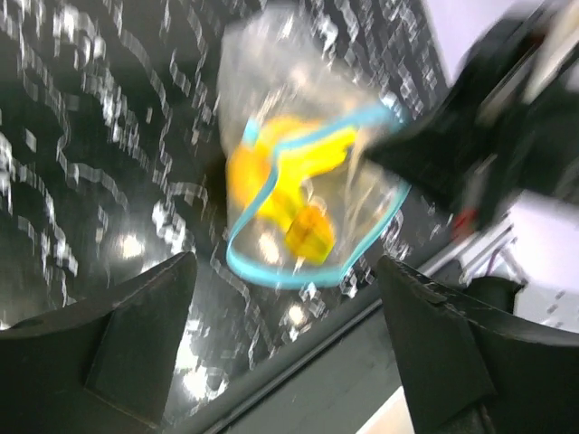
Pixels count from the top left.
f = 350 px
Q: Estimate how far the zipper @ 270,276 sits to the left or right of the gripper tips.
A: 1.8cm left
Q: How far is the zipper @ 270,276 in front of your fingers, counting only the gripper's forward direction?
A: ~9.4cm
